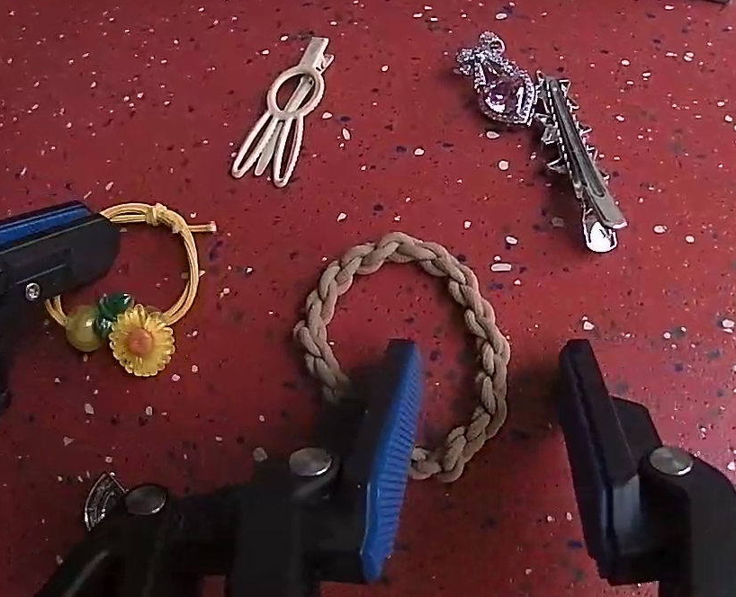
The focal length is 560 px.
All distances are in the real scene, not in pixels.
Let me check the distance from the point at (x=412, y=305) to the point at (x=425, y=518).
Answer:
2.1 inches.
How far off is the point at (x=470, y=253) from the point at (x=75, y=500)?
Answer:
5.3 inches.
Say how far the point at (x=265, y=387) is from the point at (x=563, y=126).
Answer:
4.3 inches.
Work out how far the point at (x=470, y=253) is from the camera's viewpoint.
Answer:
5.7 inches.
How far away from the viewer does the point at (x=311, y=234) sit?
Answer:
6.2 inches.
Does the point at (x=425, y=518) appear closer to the camera than the point at (x=265, y=387) in this picture?
Answer:
Yes.
Camera distance of the point at (x=412, y=305)?
Answer:
5.6 inches.
